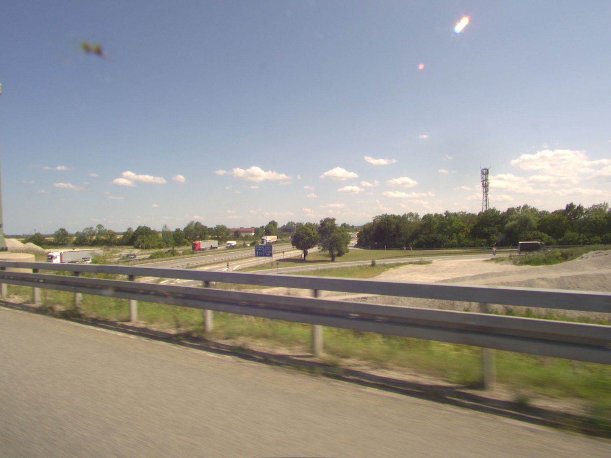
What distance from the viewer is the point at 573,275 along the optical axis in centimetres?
3053

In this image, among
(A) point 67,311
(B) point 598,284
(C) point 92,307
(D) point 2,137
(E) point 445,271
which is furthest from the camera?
(E) point 445,271

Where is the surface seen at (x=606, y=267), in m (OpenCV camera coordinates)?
(28.74, 3.54, 36.60)

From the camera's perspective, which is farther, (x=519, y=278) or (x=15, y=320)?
(x=519, y=278)

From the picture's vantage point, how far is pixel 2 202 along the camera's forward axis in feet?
48.5

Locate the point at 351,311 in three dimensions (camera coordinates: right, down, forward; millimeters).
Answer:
(4306, 7501, 35415)

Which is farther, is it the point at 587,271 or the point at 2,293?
the point at 587,271

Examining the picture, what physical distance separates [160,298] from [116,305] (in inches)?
113

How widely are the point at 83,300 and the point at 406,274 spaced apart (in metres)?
72.7

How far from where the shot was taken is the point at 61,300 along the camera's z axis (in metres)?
8.89

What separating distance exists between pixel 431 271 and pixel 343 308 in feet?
163

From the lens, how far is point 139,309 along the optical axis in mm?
7680

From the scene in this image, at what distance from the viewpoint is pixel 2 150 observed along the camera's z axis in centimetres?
1423

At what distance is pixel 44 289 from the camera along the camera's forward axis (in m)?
9.40

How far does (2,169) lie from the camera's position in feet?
46.5

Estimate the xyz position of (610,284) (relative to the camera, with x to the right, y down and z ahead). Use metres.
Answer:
(23.11, 4.03, 28.99)

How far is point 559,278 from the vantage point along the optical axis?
30.7 meters

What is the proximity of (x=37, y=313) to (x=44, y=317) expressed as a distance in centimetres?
81

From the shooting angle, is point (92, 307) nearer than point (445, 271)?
Yes

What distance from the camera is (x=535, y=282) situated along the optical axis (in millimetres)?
30833

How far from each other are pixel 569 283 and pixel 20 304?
114 ft

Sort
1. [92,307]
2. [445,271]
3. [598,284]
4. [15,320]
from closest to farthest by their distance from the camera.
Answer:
[15,320], [92,307], [598,284], [445,271]

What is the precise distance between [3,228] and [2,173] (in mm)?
2140
